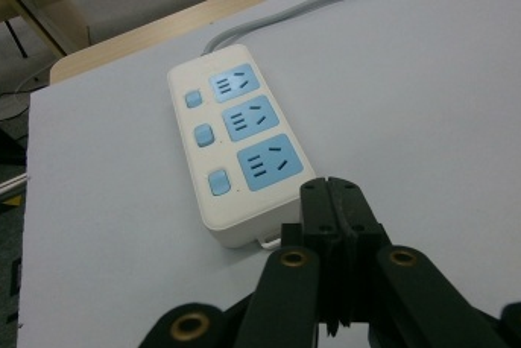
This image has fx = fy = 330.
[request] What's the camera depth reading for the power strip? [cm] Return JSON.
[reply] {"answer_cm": 21.3}
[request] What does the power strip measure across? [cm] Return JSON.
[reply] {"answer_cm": 7.0}
